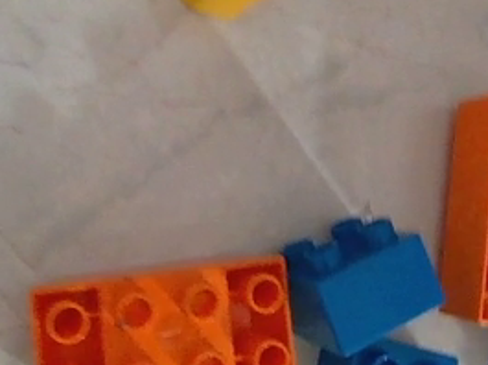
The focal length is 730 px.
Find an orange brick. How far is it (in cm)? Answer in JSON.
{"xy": [164, 338], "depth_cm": 17.3}
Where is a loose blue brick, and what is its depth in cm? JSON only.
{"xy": [365, 282], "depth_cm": 17.6}
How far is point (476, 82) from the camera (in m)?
0.226
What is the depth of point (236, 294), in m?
0.180
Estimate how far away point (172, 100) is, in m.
0.199
